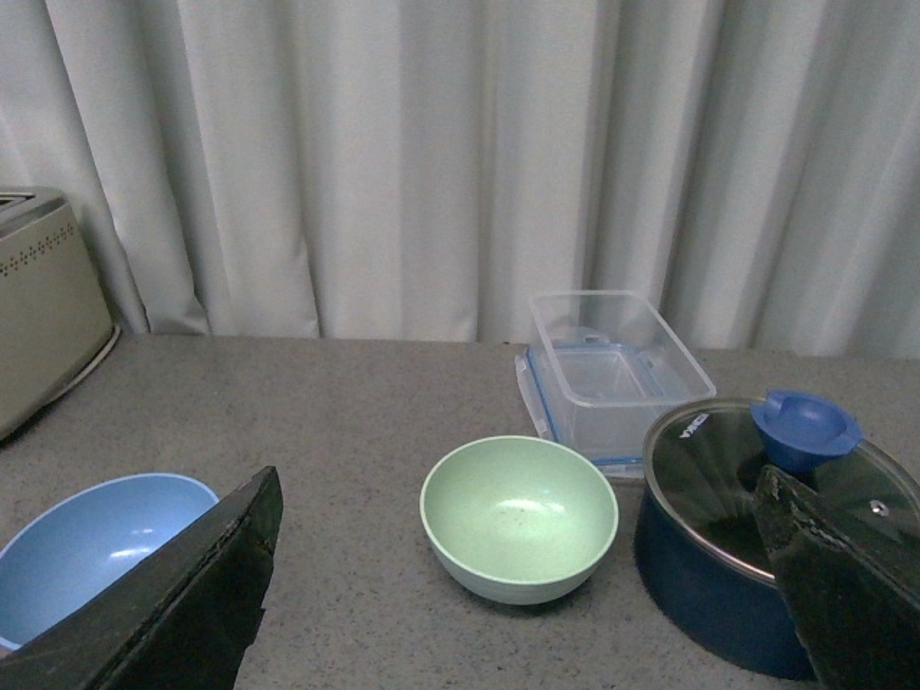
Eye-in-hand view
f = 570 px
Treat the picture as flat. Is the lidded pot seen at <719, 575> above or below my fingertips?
Below.
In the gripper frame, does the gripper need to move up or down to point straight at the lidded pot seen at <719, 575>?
Down.
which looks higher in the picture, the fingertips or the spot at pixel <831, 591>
The fingertips.
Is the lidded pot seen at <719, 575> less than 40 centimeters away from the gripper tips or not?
Yes.
